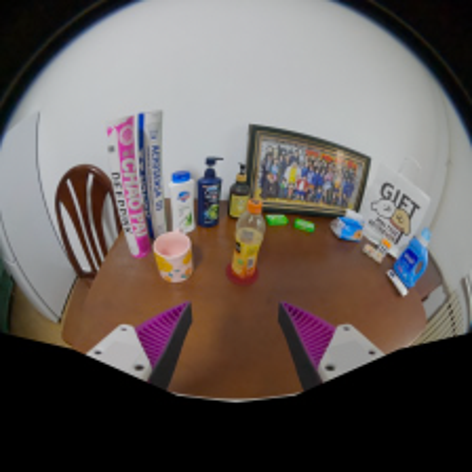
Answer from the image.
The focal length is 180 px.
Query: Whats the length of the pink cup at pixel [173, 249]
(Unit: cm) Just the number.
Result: 12.6
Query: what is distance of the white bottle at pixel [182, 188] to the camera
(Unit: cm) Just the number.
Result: 51.0
